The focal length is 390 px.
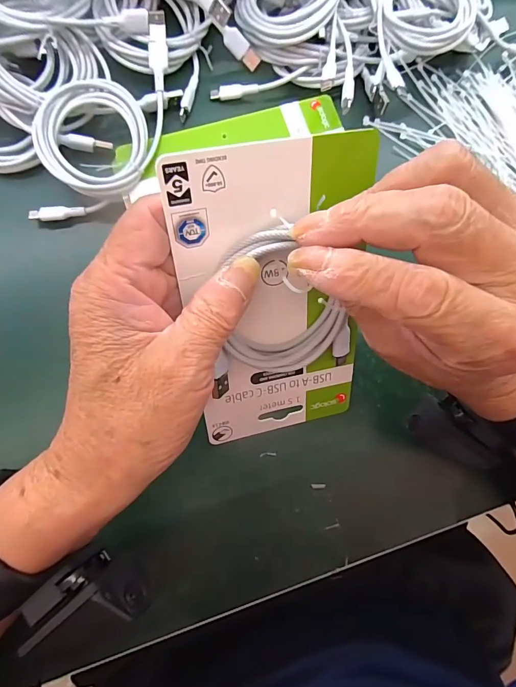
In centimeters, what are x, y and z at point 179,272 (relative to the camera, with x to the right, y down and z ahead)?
(-3.8, -3.5, 19.2)

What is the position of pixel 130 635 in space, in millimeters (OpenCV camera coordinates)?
(-83, 188, 255)

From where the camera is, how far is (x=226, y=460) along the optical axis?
288mm

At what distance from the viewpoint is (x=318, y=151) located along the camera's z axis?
19.2cm

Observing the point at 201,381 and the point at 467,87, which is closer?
the point at 201,381

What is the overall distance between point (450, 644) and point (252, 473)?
25.5 centimetres

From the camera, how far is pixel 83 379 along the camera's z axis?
0.16 meters

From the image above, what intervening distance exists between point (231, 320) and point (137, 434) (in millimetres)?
62

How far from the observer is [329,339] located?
8.76 inches

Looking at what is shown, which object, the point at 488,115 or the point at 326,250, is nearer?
the point at 326,250

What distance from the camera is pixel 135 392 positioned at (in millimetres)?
158

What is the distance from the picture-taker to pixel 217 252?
0.19 metres

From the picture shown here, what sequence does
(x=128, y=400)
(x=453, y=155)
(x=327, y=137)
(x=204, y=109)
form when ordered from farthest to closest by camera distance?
1. (x=204, y=109)
2. (x=327, y=137)
3. (x=128, y=400)
4. (x=453, y=155)

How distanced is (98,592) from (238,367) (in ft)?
0.43

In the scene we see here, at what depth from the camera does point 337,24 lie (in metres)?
0.31

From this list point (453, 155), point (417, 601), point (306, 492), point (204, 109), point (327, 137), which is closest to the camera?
point (453, 155)

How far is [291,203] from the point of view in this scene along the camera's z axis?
0.18 meters

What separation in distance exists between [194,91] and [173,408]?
0.909 feet

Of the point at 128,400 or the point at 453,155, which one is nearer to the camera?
the point at 453,155

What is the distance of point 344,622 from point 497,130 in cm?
43.7

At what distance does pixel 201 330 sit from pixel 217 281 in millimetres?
26

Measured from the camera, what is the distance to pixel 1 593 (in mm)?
172

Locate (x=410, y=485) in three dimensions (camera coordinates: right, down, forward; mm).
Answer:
(114, 106, 295)
